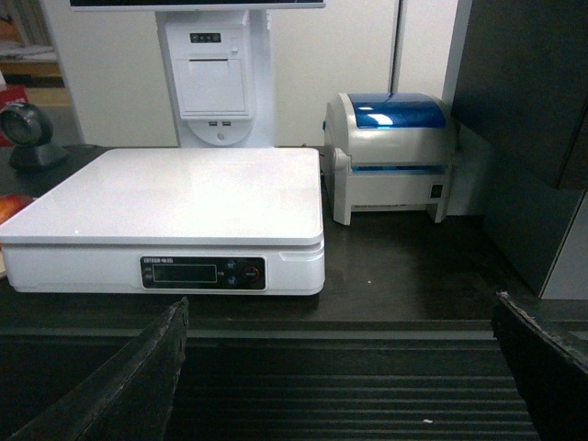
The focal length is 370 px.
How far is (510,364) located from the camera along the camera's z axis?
0.089 m

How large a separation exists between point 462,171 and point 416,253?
14.4 centimetres

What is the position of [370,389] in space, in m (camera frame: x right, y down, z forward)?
(0.085, 0.193, 0.451)

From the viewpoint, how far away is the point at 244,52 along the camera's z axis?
580mm

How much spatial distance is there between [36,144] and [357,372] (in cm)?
78.0

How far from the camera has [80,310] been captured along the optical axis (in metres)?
0.411

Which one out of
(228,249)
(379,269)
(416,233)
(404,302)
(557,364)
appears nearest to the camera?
(557,364)

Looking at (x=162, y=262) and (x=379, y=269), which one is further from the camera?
(x=379, y=269)

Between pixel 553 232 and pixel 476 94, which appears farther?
pixel 476 94

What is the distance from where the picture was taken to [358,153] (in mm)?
510

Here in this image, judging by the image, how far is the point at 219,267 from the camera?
38.5cm

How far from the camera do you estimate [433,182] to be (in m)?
0.535

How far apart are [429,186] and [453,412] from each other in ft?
0.990

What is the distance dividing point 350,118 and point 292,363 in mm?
329

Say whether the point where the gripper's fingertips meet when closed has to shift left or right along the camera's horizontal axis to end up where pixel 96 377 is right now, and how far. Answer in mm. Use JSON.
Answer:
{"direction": "left", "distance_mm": 50}

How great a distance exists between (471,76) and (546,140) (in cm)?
18.3

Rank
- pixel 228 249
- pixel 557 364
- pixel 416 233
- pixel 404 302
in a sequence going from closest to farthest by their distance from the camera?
pixel 557 364 → pixel 228 249 → pixel 404 302 → pixel 416 233

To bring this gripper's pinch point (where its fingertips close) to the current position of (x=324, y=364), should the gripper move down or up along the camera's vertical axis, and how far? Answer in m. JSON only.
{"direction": "down", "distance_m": 0.133}

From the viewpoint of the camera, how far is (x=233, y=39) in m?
0.571

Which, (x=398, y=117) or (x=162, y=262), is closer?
(x=162, y=262)

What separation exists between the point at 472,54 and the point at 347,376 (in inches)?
16.43

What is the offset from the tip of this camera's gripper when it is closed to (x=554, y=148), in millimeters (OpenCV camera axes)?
(198, -90, 202)

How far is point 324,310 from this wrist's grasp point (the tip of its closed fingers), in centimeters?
31.7

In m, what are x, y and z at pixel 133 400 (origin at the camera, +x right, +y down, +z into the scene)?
(-0.034, 0.034, 0.075)

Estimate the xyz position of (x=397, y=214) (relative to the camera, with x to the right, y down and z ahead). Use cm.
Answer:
(15.6, -2.4, 59.9)

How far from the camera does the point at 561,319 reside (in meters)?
0.394

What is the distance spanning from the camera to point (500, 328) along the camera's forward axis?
3.76 inches
